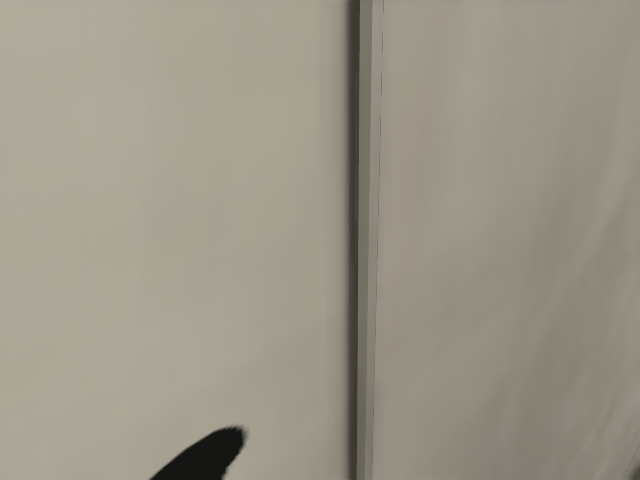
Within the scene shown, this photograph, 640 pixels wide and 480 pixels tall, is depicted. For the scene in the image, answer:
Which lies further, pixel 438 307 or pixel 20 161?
pixel 438 307

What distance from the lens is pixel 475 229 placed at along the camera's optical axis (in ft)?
2.078

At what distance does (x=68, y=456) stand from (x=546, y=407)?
3.252 ft

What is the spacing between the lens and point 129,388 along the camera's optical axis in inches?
14.13

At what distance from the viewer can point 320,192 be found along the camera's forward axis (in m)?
0.430

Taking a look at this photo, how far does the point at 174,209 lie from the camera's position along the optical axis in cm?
34.1

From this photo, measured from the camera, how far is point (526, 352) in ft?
2.926

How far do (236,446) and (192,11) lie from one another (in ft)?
1.129

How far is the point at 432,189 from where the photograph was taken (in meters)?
0.542

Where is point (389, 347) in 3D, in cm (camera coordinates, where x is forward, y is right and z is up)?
(57.8, 7.7, -11.9)

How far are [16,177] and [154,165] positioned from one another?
7.7 centimetres

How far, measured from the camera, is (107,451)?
362 millimetres

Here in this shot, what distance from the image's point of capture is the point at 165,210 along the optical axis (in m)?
0.337

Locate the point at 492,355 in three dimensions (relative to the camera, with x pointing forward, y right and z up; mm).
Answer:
(791, 262, -175)

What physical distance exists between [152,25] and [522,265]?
0.633 m

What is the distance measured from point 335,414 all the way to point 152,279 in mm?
283

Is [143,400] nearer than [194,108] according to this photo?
No

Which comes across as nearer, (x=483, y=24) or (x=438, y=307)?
(x=483, y=24)

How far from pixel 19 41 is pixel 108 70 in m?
0.045

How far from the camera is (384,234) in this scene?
50.8cm

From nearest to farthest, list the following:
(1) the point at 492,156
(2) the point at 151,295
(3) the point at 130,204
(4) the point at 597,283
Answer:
(3) the point at 130,204
(2) the point at 151,295
(1) the point at 492,156
(4) the point at 597,283

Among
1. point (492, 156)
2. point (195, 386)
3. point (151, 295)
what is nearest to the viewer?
point (151, 295)

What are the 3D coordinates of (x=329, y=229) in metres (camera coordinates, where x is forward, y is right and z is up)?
(0.451, 0.008, 0.009)
